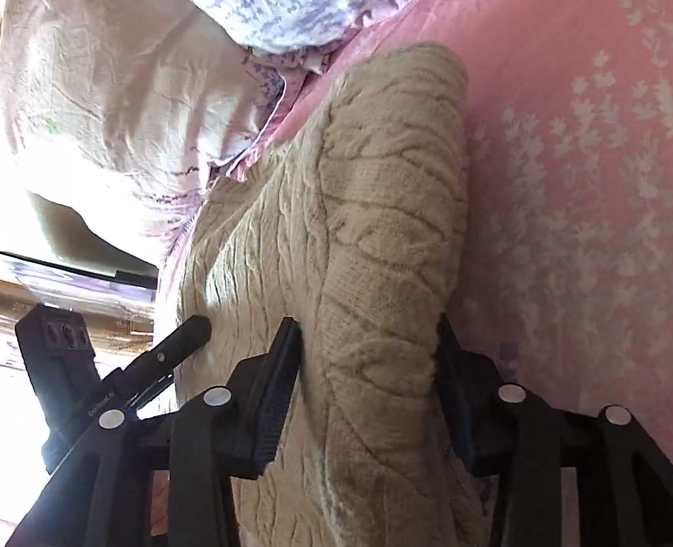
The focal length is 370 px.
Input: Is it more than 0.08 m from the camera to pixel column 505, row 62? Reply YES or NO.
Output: YES
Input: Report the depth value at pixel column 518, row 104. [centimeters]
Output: Around 11.5 cm
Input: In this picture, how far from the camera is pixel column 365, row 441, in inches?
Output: Around 3.7 in
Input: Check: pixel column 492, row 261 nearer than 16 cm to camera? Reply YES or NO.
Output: YES
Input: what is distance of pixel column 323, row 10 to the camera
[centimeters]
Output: Around 16.7 cm
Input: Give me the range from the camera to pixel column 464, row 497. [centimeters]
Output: Around 10.2 cm
